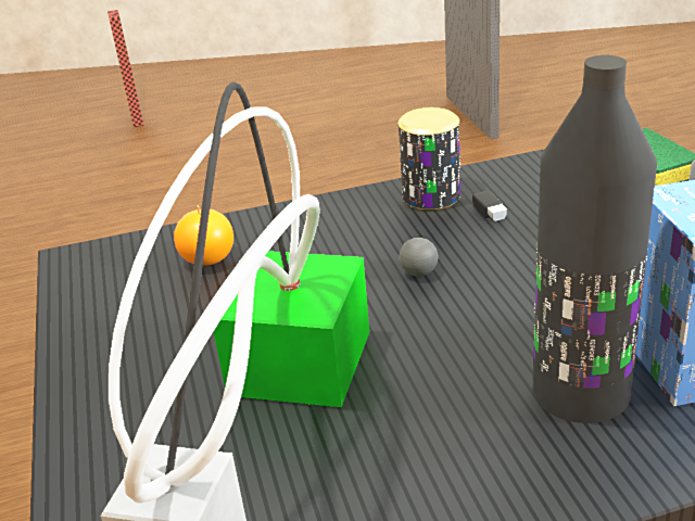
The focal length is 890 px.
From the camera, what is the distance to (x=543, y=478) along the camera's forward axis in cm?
71.9

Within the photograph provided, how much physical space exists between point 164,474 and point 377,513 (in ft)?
0.625

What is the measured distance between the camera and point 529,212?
3.556 feet

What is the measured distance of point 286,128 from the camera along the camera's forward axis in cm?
73.4

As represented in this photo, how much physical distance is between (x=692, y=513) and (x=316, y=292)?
36.4cm

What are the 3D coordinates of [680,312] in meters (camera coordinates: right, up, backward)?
(0.278, -0.043, -0.733)

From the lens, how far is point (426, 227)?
1.073m

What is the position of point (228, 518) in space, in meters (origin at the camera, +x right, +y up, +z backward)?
(-0.082, -0.178, -0.619)

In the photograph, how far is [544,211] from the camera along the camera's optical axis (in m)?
0.691

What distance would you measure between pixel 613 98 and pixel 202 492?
397 millimetres

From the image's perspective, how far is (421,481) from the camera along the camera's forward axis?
0.728 m

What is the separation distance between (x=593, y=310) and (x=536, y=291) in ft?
0.186

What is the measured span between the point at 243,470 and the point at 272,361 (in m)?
0.099

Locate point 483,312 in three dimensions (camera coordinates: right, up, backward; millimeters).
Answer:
(141, -53, -918)

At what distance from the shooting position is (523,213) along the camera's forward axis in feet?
3.553

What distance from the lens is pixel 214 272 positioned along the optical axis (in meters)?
1.026

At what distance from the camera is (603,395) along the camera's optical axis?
751 millimetres

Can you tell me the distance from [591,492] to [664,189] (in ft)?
0.885
